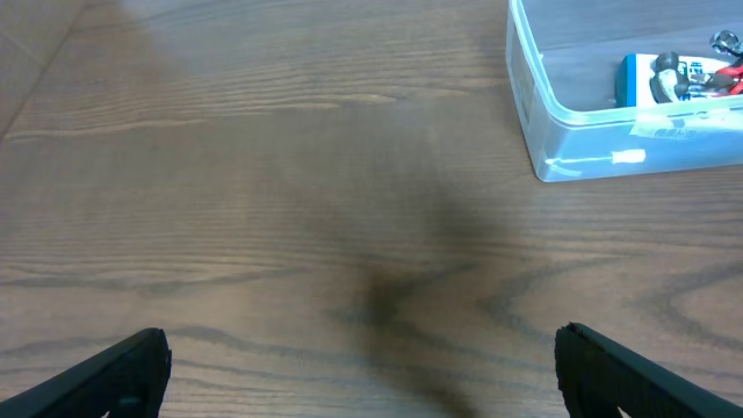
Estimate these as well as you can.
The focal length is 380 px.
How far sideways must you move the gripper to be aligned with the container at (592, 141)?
Should be 0.147 meters right.
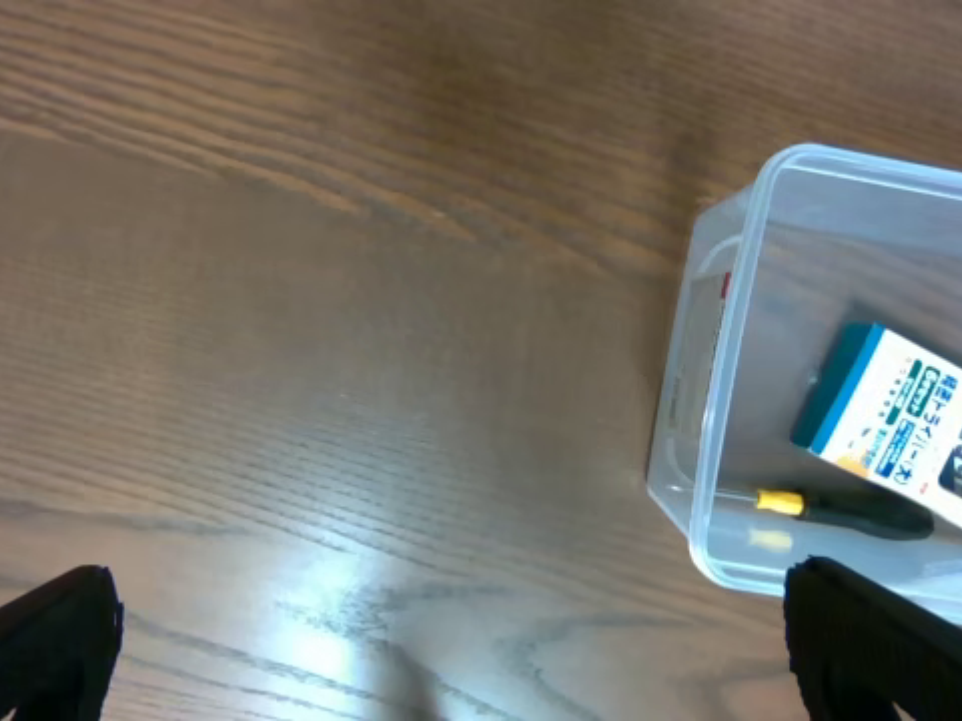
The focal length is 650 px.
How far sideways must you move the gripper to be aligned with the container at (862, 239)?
Should be 0.220 meters right.
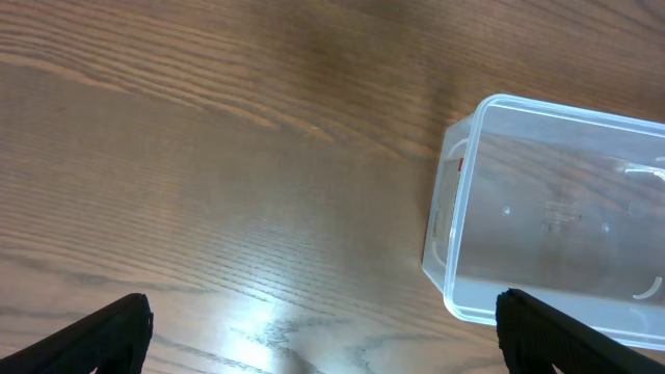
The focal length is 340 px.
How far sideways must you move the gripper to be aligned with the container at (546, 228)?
Should be 0.237 meters right.
